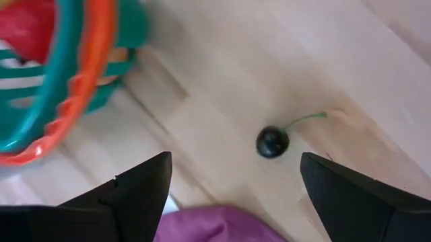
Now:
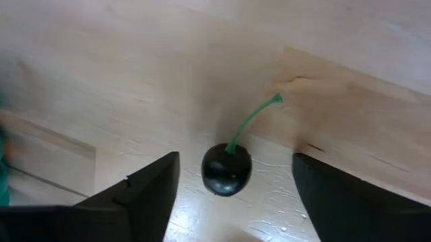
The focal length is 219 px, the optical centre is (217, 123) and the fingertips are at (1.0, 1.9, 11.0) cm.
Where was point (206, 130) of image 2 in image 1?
[271, 116]
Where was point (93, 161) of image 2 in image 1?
[180, 101]
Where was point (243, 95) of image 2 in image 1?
[304, 105]
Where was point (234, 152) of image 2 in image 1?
[283, 133]
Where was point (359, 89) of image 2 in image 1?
[370, 133]
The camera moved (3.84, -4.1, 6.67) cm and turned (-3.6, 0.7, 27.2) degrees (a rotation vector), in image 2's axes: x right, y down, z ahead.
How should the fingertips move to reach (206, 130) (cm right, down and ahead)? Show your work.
Match in image 1: (271, 116)
Lens distortion: small
With the camera's turn undone = (271, 116) rotated by (3.6, -0.7, -27.2) degrees = (256, 79)
Disparity in y = 79 - 130 = -51 px
Pixels from centre = 79 - 123 = -44 px
Depth = (focal length * move down - pixels from centre * move ahead) / disparity = (219 * (-4.1) - (-44) * 6.67) / (-51) = (-897.9 - (-293.48)) / (-51) = -604.42 / (-51) = 11.9 cm
Right of the camera = (x - centre x) * depth / focal length = (206 - 217) * 11.9 / 219 = -0.6 cm
Down from the camera = (y - centre y) * depth / focal length = (130 - 123) * 11.9 / 219 = 0.4 cm
Offset = (right, down, depth) - fingertips = (-0.6, 0.4, 11.9) - (1.0, 1.9, 11.0) = (-1.6, -1.5, 0.9) cm
Between the fingers? maybe
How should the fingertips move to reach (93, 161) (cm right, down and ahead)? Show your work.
Match in image 1: (180, 101)
Lens distortion: small
With the camera's turn undone = (180, 101) rotated by (3.6, -0.7, -27.2) degrees = (168, 108)
Disparity in x = 168 - 93 = 75 px
Pixels from centre = 168 - 217 = -49 px
Depth = (focal length * move right - pixels from centre * move ahead) / disparity = (219 * 3.84 - (-49) * 6.67) / 75 = (840.96 - (-326.83)) / 75 = 1167.79 / 75 = 15.6 cm
Right of the camera = (x - centre x) * depth / focal length = (93 - 217) * 15.6 / 219 = -8.8 cm
Down from the camera = (y - centre y) * depth / focal length = (161 - 123) * 15.6 / 219 = 2.7 cm
Offset = (right, down, depth) - fingertips = (-8.8, 2.7, 15.6) - (1.0, 1.9, 11.0) = (-9.8, 0.8, 4.6) cm
Between the fingers? no
